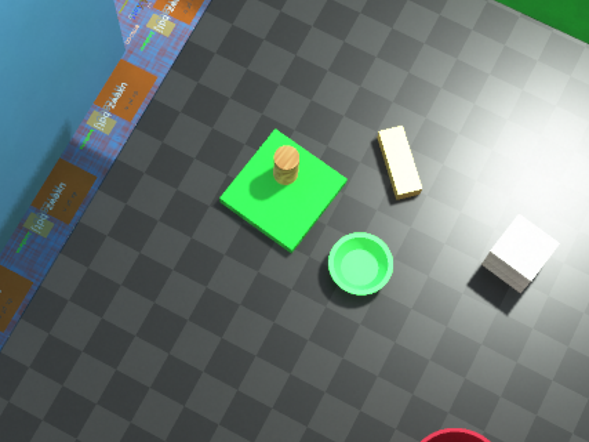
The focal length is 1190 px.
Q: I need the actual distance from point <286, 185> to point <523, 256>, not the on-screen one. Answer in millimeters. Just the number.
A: 227
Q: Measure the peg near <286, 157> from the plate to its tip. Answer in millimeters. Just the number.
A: 42
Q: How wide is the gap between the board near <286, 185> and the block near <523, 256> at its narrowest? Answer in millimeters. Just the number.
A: 147
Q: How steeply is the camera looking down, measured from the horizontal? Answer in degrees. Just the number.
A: 72
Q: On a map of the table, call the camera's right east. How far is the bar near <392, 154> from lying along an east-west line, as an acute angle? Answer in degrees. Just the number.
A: 75
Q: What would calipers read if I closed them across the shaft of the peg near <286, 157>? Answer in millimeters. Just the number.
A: 23
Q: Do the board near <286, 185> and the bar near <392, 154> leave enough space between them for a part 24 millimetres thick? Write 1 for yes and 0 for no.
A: 1
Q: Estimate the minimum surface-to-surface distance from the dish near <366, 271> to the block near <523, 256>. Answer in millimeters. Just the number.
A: 84
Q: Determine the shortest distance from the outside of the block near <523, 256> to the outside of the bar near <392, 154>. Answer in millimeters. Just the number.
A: 85
